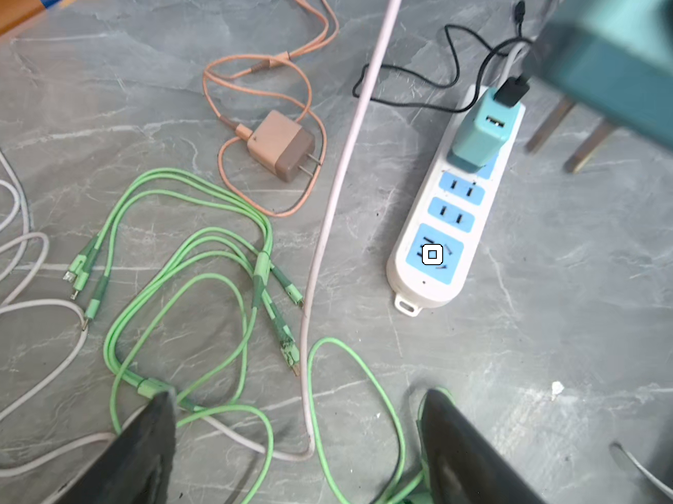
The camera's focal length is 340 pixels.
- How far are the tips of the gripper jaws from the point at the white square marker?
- about 7.2in
